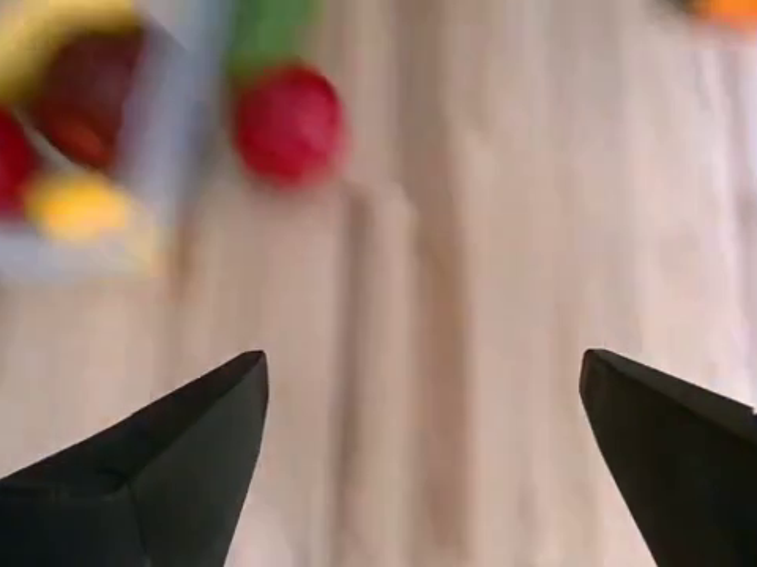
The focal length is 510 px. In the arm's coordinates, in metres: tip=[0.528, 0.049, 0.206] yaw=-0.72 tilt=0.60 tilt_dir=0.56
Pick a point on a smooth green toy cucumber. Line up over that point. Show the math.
Smooth green toy cucumber: at (279, 52)
Where the gripper would land: (337, 386)
Offset right in the picture ≈ -0.044 m
Offset up in the picture ≈ 0.196 m
Picture right, in the arm's axes = (cos(yaw), sin(yaw)) = (cos(-0.72), sin(-0.72)) = (0.752, -0.659)
Picture up, in the arm's axes = (-sin(yaw), cos(yaw)) = (0.659, 0.752)
Move = offset right * picture right + offset up * picture up = -0.044 * (0.752, -0.659) + 0.196 * (0.659, 0.752) = (0.096, 0.176) m
Goal = tip + move = (0.528, 0.049) + (0.096, 0.176) = (0.624, 0.225) m
Length of the move = sqrt(0.096^2 + 0.176^2) = 0.200 m
Lined up already (within 0.02 m)? 0.200 >= 0.02, so no
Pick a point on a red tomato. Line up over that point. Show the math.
Red tomato: at (290, 128)
Where the gripper would land: (337, 386)
Offset right in the picture ≈ -0.035 m
Offset up in the picture ≈ 0.137 m
Picture right, in the arm's axes = (cos(yaw), sin(yaw)) = (cos(-0.72), sin(-0.72)) = (0.752, -0.659)
Picture up, in the arm's axes = (-sin(yaw), cos(yaw)) = (0.659, 0.752)
Move = offset right * picture right + offset up * picture up = -0.035 * (0.752, -0.659) + 0.137 * (0.659, 0.752) = (0.064, 0.126) m
Goal = tip + move = (0.528, 0.049) + (0.064, 0.126) = (0.592, 0.175) m
Length of the move = sqrt(0.064^2 + 0.126^2) = 0.141 m
Lined up already (within 0.02 m)? 0.141 >= 0.02, so no
